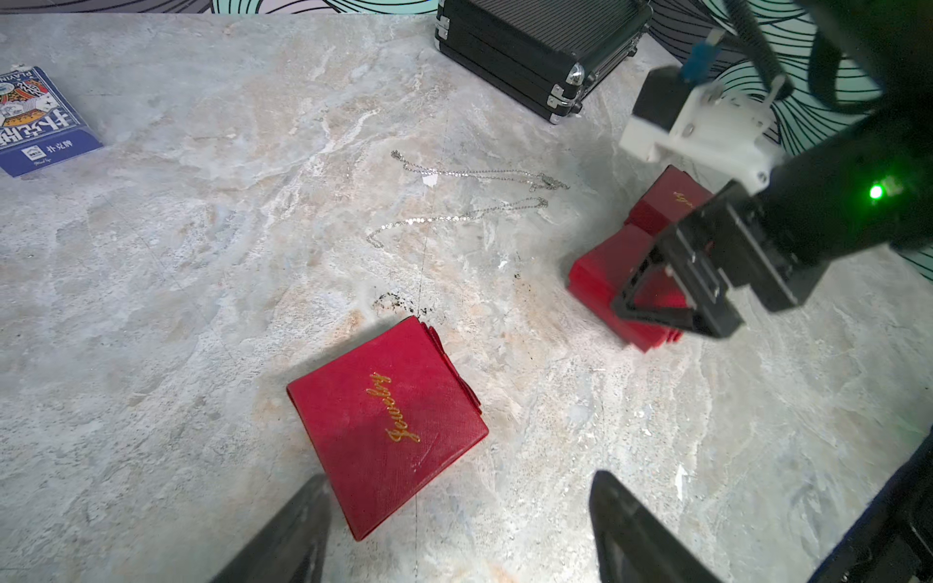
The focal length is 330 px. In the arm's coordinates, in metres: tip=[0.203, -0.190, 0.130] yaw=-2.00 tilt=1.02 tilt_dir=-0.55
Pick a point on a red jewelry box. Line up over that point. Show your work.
Red jewelry box: pixel (387, 405)
Where the gripper would land: (421, 495)
Error right in the picture ≈ -0.025 m
Error up in the picture ≈ 0.041 m
Picture right, in the arm's axes = (cos(yaw), sin(yaw)) = (cos(-2.00), sin(-2.00)) = (-0.416, -0.909)
Picture up, in the arm's axes = (-sin(yaw), cos(yaw)) = (0.909, -0.416)
Move = error right * picture right + error up * picture up = -0.025 * (-0.416, -0.909) + 0.041 * (0.909, -0.416) = (0.048, 0.006) m
Target = tip + move = (0.203, -0.190) + (0.048, 0.006) = (0.251, -0.184) m
Length of the move = sqrt(0.048^2 + 0.006^2) = 0.048 m
Lined up before the move (within 0.02 m)? 0.048 >= 0.02, so no
